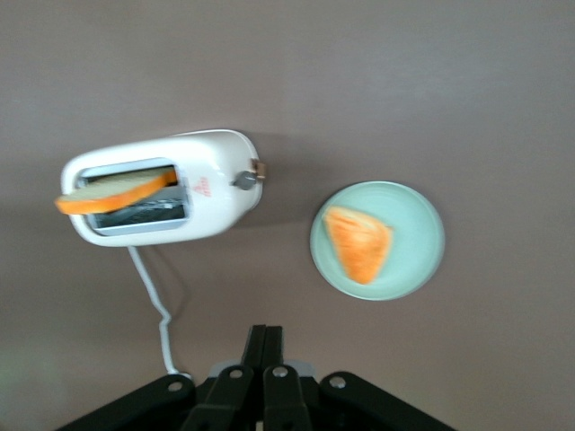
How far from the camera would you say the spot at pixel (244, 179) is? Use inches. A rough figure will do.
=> ~17 inches
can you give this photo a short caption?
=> toast time for a robot
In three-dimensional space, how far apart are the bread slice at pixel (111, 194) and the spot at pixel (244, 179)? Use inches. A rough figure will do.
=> ~6 inches
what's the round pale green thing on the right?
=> a plate
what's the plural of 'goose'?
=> geese
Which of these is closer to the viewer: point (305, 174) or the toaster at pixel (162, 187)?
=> The toaster at pixel (162, 187)
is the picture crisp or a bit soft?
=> a bit soft
